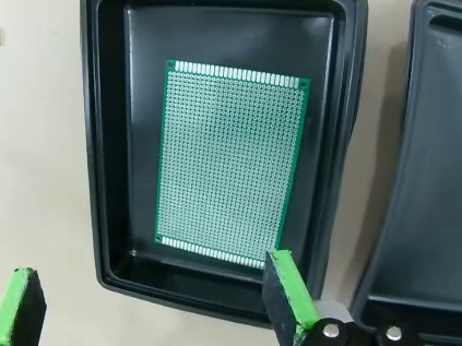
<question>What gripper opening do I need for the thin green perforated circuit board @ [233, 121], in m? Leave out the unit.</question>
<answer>0.078</answer>
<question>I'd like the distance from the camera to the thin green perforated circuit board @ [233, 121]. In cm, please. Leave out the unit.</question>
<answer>21.4</answer>
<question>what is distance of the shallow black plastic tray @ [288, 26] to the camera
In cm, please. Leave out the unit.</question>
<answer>18.5</answer>
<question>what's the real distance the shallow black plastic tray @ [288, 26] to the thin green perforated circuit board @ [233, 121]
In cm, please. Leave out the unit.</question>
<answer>6.0</answer>
